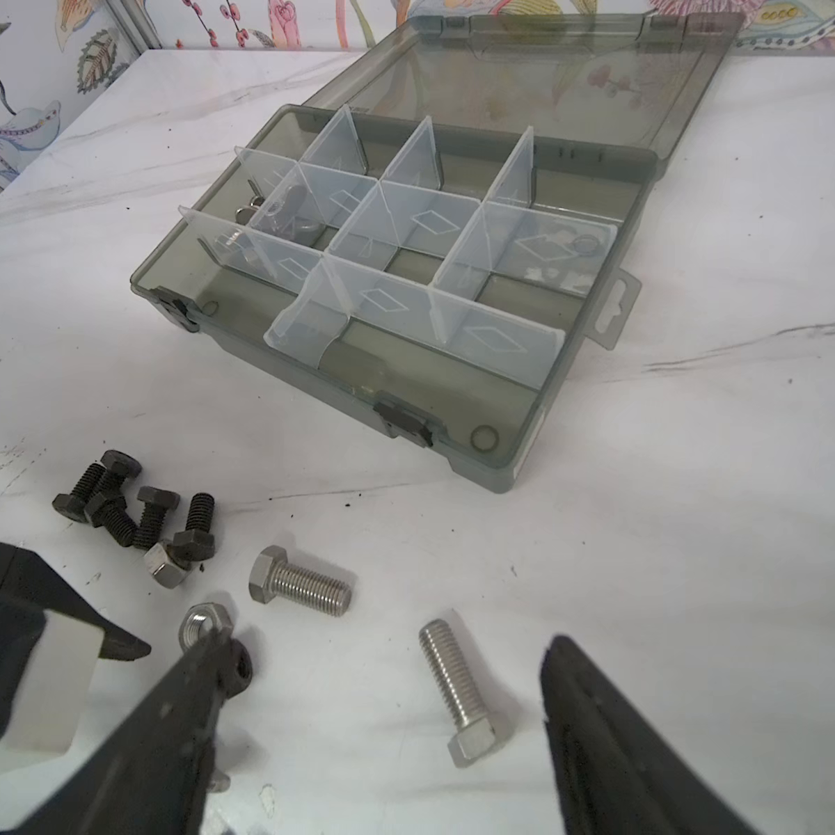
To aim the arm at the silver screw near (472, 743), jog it 1 inch right and 4 inches down.
